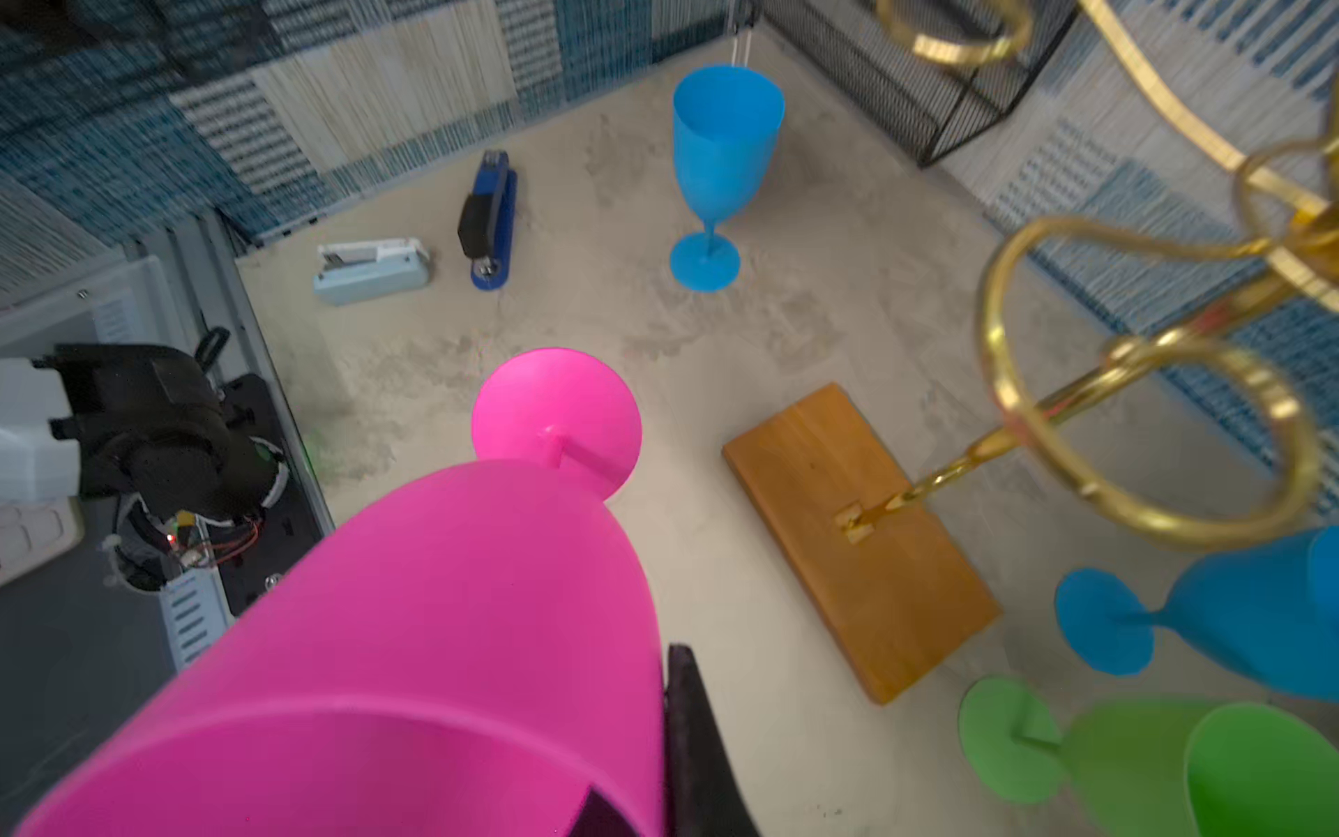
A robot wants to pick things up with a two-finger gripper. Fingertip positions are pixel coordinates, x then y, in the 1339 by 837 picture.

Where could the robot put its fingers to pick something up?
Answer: [[665, 150], [778, 163]]

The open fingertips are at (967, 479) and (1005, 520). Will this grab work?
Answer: No

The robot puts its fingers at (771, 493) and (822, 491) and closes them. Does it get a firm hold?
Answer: No

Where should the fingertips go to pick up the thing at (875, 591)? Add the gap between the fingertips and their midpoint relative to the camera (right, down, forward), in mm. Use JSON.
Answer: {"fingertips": [[954, 430], [997, 475]], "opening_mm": 25, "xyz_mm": [144, 17, 216]}

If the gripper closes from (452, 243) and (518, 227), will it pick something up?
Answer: Yes

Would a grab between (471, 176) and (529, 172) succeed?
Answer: No

